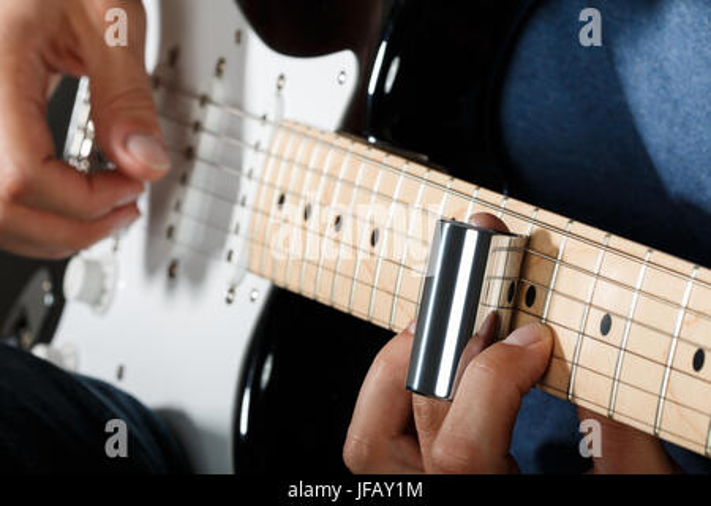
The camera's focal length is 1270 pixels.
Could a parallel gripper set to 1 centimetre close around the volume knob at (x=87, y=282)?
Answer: nope
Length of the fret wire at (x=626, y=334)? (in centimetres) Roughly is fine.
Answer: 5
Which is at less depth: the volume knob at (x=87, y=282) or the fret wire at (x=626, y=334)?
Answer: fret wire
